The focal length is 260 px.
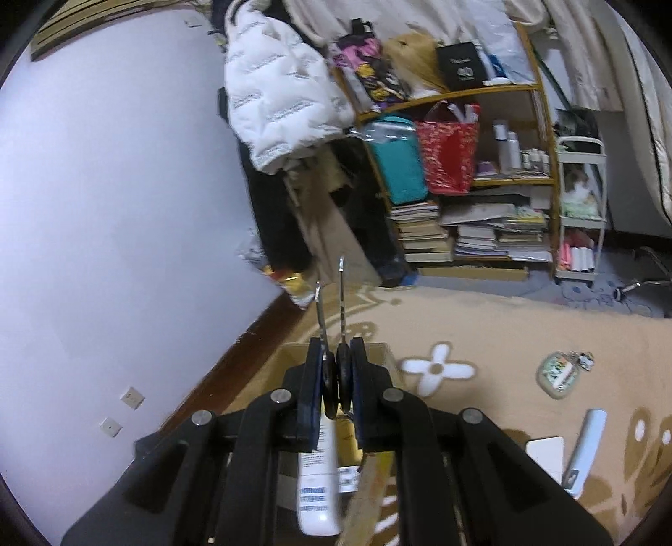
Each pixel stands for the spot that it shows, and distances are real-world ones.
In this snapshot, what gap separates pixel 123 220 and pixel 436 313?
3.539 ft

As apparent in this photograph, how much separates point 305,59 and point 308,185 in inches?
19.26

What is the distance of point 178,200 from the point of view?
90.0 centimetres

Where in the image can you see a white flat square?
[546,456]

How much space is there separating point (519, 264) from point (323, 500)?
3.508 ft

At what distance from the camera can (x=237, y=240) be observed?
1130 millimetres

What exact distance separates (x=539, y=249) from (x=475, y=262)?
29.3cm

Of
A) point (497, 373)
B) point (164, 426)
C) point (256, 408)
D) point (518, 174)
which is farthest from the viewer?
point (164, 426)

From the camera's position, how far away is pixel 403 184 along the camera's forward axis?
2.833ft

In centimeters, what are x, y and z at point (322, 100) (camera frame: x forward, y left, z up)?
(62.6, 3.9, 52.1)

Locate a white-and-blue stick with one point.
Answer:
[586, 445]

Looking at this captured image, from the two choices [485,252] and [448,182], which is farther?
[485,252]

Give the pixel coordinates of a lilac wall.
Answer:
(105, 209)

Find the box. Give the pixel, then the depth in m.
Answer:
(290, 357), 0.328 m

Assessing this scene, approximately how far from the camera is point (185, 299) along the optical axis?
971 millimetres

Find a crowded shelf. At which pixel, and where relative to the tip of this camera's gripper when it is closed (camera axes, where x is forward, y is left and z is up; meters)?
(462, 188), offset (0.618, -0.417, 0.334)

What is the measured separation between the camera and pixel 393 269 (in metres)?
1.223

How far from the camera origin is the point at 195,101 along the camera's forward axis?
2.799ft

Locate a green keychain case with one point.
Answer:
(561,374)

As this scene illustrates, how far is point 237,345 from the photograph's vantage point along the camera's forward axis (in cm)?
116.9

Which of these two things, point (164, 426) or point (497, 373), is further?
point (164, 426)

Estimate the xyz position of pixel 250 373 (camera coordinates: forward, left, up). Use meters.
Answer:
(1.118, 0.404, -0.447)

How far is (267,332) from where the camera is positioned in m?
1.288
